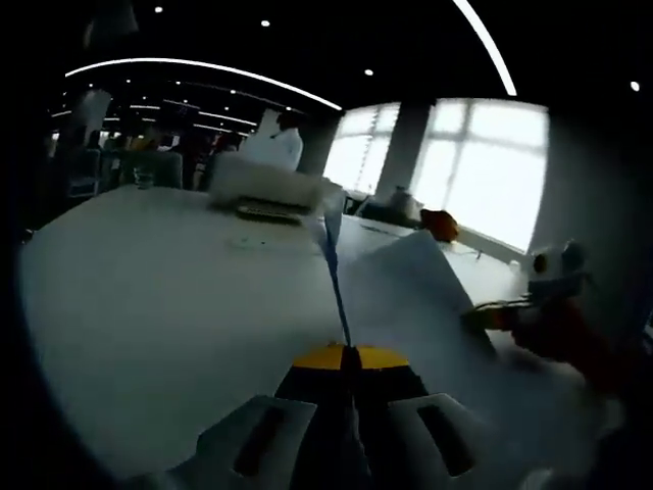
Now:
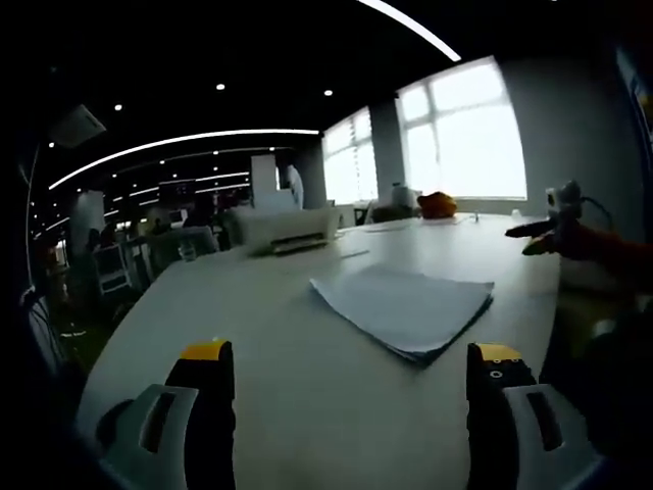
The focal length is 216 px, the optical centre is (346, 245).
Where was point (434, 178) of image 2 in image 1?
[439, 197]
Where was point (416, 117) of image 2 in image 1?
[445, 132]
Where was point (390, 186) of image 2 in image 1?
[392, 188]
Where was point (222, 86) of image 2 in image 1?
[268, 23]
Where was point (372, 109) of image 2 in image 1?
[404, 107]
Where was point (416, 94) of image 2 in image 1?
[455, 109]
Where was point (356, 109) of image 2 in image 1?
[388, 101]
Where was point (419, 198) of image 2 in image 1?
[423, 211]
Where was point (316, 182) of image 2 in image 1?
[318, 157]
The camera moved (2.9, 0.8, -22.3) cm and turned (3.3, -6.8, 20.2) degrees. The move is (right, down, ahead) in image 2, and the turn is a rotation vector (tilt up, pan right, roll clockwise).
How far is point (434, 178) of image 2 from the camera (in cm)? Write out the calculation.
Match in image 1: (439, 197)
Lens distortion: too large to triangulate
Depth ≈ 264.0 cm
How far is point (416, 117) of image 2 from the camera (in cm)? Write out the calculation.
Match in image 1: (445, 132)
Lens distortion: too large to triangulate
Depth ≈ 259.7 cm
